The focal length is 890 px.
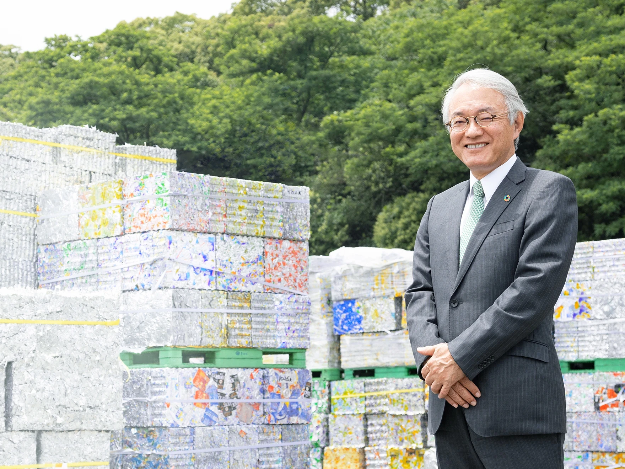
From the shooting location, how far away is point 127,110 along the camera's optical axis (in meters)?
30.6

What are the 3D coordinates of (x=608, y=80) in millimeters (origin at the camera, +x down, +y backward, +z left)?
(-3889, -22353, -7490)

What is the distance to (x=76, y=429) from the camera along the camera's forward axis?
5.02 meters

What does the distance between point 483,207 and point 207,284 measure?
10.5 feet

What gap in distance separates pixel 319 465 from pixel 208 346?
3.12 m

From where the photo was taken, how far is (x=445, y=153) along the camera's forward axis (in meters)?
24.7

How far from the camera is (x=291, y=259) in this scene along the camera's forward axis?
6504 millimetres

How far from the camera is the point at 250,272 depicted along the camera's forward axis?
245 inches

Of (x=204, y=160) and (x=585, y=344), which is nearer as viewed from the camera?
(x=585, y=344)

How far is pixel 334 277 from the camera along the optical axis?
8.44m

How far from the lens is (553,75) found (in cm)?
2490

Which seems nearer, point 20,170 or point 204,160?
point 20,170

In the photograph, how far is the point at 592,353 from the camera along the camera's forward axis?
7579mm

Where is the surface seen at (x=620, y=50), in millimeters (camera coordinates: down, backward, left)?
(-4848, -23279, -8130)

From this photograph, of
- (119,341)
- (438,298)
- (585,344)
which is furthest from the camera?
(585,344)

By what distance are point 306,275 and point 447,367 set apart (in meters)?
3.85

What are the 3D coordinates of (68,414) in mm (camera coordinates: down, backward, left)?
(1002, -4978, 1362)

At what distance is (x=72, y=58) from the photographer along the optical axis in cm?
3295

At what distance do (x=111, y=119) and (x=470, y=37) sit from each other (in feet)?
41.9

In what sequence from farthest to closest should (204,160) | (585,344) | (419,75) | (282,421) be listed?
(204,160) → (419,75) → (585,344) → (282,421)

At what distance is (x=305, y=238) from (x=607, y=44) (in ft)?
60.6

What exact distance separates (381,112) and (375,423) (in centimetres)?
1922
